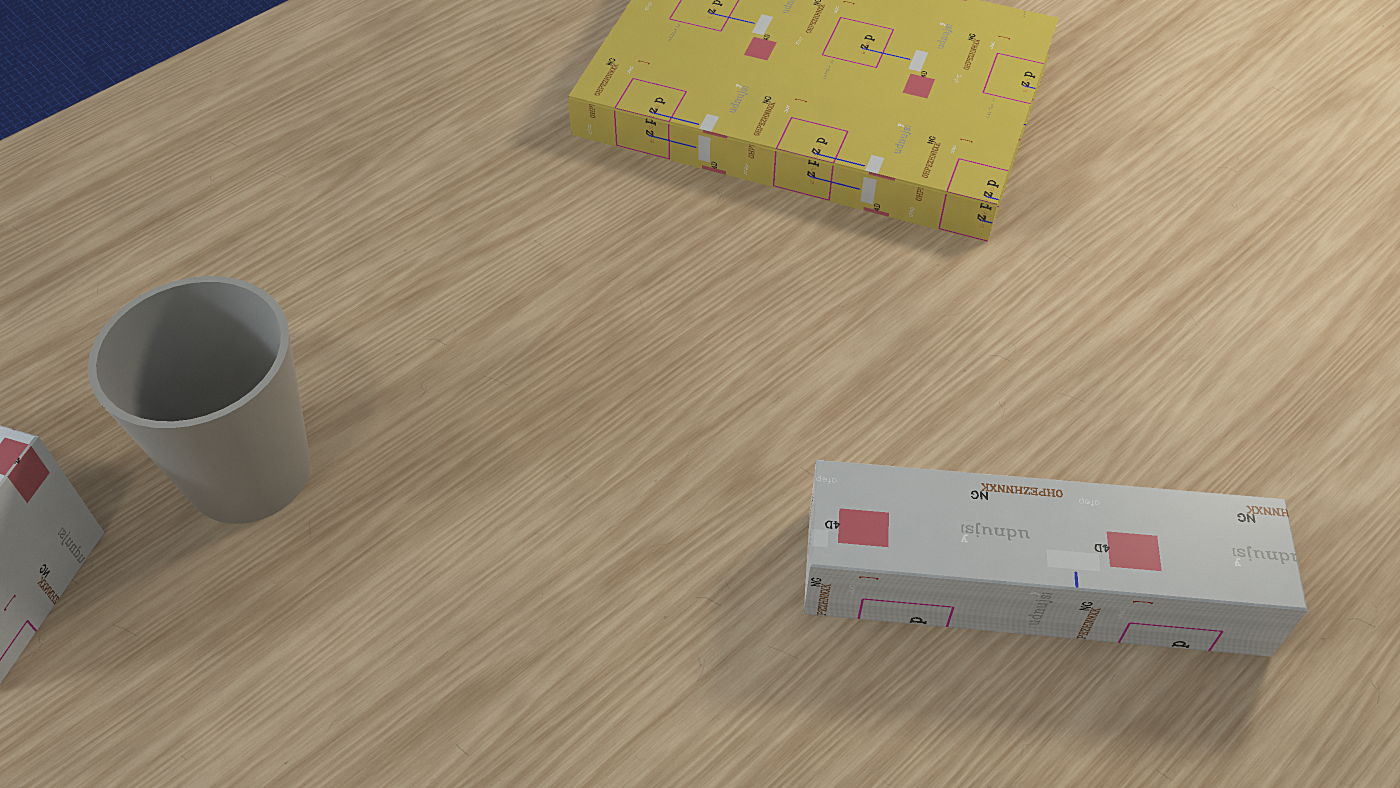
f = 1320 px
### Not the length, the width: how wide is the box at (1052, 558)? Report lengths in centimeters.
It measures about 5.9 cm.

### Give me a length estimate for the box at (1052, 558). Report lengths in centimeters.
It's about 17.9 cm long.

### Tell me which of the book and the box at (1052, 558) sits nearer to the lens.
The box is nearer the lens.

